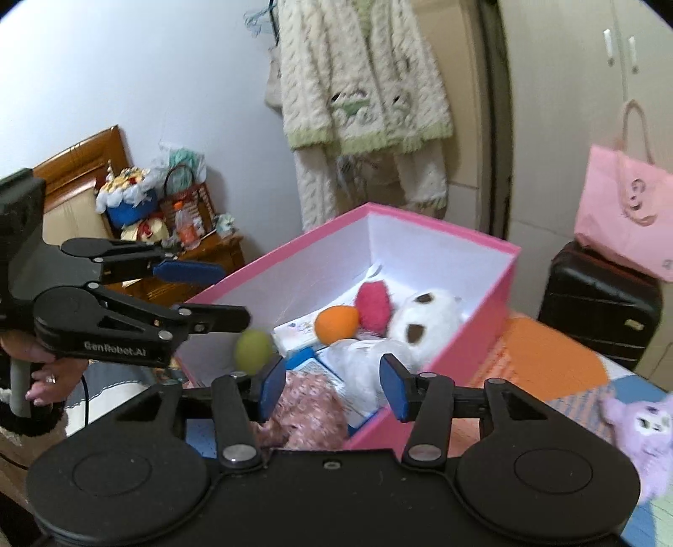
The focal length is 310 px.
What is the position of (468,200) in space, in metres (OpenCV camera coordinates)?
(0.533, -0.358, 1.099)

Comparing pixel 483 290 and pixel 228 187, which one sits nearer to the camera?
pixel 483 290

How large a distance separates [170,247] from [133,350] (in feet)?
3.393

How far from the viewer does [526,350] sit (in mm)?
300

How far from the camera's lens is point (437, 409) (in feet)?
0.256

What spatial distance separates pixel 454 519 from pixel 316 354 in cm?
29.8

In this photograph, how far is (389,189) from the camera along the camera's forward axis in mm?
1348

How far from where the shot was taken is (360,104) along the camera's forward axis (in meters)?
0.781

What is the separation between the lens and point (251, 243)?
1.532 m

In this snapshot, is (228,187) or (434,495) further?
(228,187)

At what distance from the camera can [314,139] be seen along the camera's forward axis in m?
0.775

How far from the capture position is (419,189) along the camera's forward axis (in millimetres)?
1127

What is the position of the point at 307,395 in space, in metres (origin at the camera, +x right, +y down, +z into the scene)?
(-0.017, 0.072, 0.213)

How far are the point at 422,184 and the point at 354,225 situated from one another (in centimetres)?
85.2

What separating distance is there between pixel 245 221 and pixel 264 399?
1473 millimetres

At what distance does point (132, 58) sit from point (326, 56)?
0.883 metres

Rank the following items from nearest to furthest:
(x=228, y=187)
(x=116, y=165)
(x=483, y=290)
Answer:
(x=483, y=290) < (x=116, y=165) < (x=228, y=187)

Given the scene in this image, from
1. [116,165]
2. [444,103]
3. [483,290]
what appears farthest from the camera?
[116,165]

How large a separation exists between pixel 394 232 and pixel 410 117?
733 millimetres

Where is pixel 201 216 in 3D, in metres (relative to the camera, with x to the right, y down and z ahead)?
(-0.493, -0.290, 1.097)

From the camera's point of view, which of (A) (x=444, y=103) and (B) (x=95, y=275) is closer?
(B) (x=95, y=275)

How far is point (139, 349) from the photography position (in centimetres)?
13.6

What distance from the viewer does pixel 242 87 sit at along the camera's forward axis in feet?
3.784
